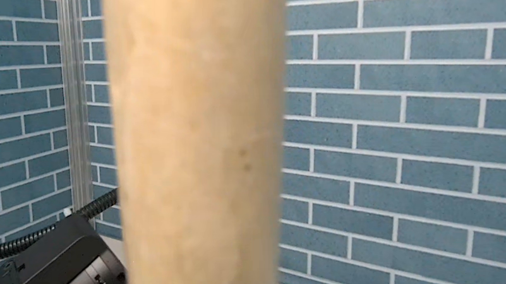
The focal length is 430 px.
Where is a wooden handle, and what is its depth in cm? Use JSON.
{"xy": [194, 31], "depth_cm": 4.9}
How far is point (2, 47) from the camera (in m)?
0.768
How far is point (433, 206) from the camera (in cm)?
58.8
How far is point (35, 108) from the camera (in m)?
0.837
